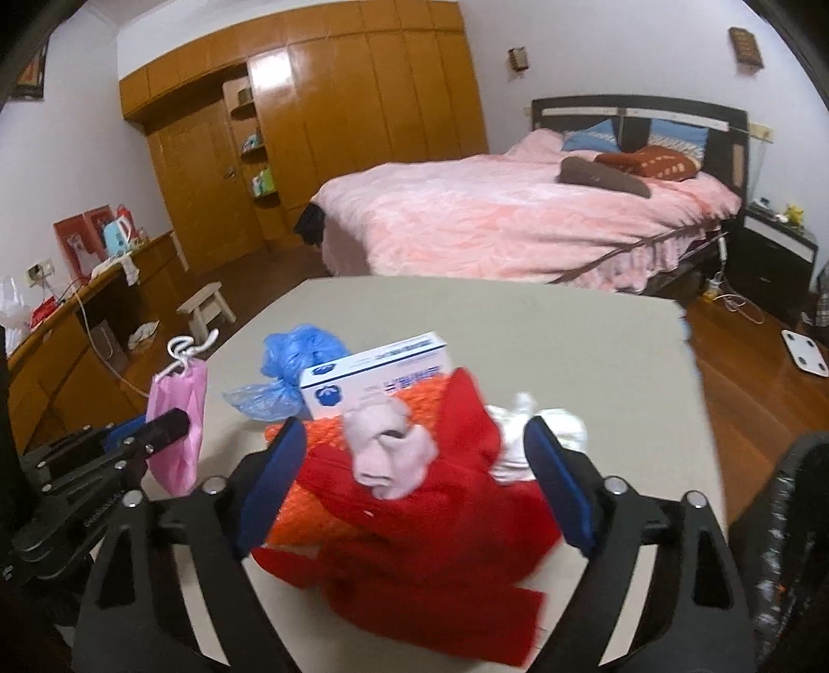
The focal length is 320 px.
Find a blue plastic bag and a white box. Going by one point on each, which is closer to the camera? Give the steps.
Blue plastic bag: at (290, 368), depth: about 23.0 cm
White box: at (373, 373), depth: about 20.8 cm
Comparison: 20.8 < 23.0
Answer: white box
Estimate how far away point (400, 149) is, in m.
2.75
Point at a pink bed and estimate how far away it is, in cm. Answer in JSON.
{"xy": [518, 218], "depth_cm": 61.6}
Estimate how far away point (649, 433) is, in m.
0.18
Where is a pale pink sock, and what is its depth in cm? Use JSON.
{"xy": [394, 445], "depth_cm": 15.2}
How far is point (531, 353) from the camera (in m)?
0.28
